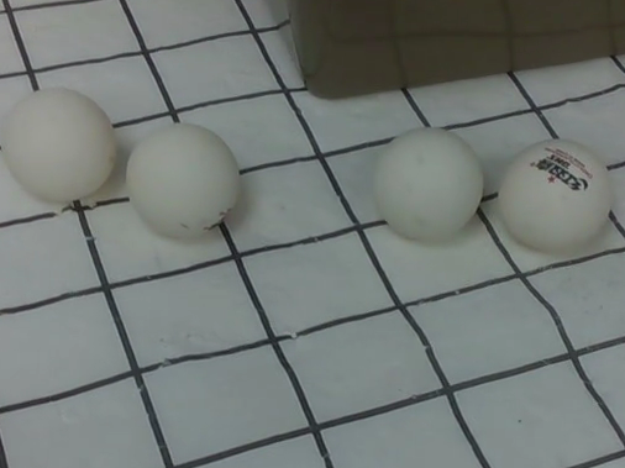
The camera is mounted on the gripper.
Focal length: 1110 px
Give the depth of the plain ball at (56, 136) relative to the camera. about 39.7 cm
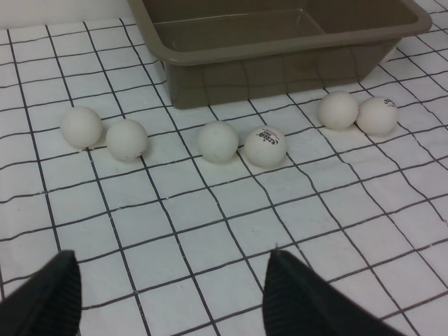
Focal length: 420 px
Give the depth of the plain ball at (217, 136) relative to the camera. about 40.3 cm
